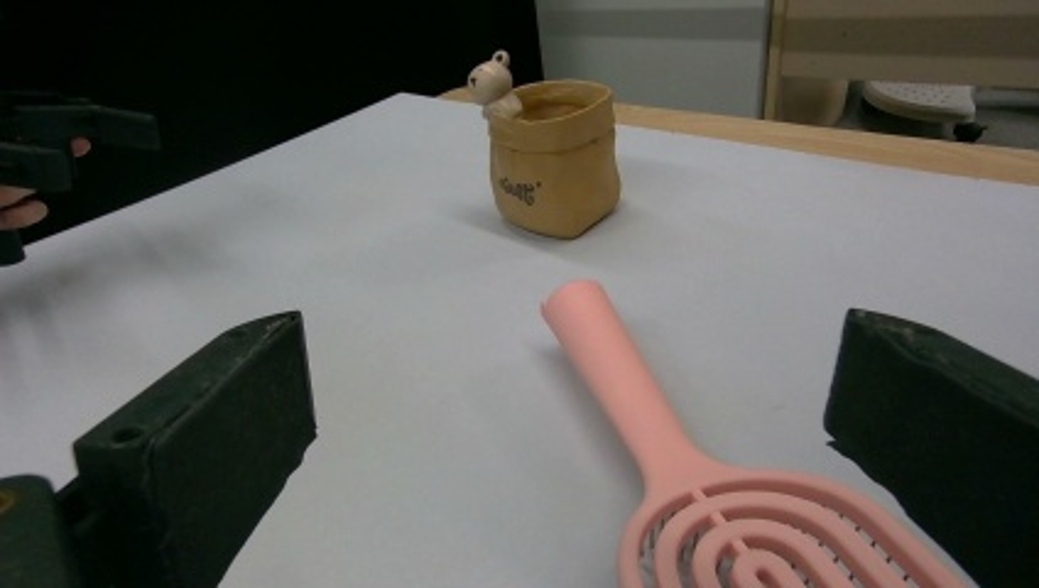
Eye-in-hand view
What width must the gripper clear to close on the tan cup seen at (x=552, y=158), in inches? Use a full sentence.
For the tan cup seen at (x=552, y=158), the width is 2.9 inches.
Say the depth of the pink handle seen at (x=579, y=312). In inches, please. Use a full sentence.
In this image, the depth of the pink handle seen at (x=579, y=312) is roughly 8.7 inches.
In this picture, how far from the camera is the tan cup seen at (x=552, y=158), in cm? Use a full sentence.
Measured from the camera, the tan cup seen at (x=552, y=158) is 29.8 centimetres away.
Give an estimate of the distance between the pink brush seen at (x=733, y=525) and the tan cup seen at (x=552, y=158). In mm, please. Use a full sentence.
The straight-line distance between the pink brush seen at (x=733, y=525) and the tan cup seen at (x=552, y=158) is 213 millimetres.
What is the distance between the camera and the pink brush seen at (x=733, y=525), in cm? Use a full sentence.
Relative to the camera, the pink brush seen at (x=733, y=525) sits at a depth of 14.2 centimetres.
